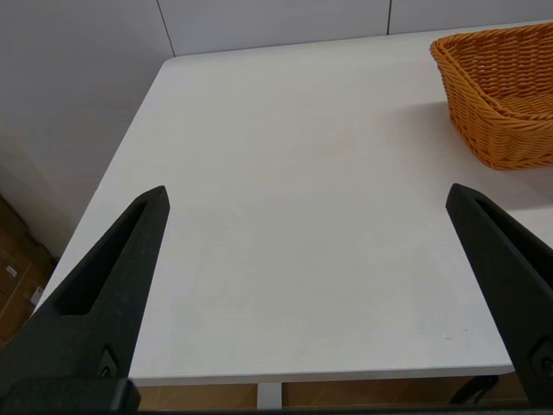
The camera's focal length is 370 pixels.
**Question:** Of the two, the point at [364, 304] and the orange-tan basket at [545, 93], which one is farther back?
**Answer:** orange-tan basket at [545, 93]

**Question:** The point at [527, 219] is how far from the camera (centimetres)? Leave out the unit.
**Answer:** 35.2

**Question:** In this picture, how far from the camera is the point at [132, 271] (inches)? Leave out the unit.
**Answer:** 3.5

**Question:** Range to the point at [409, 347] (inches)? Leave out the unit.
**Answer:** 11.1

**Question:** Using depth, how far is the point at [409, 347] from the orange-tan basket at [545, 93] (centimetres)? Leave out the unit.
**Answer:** 40.8

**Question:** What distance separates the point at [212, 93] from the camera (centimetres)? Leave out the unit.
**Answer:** 58.1

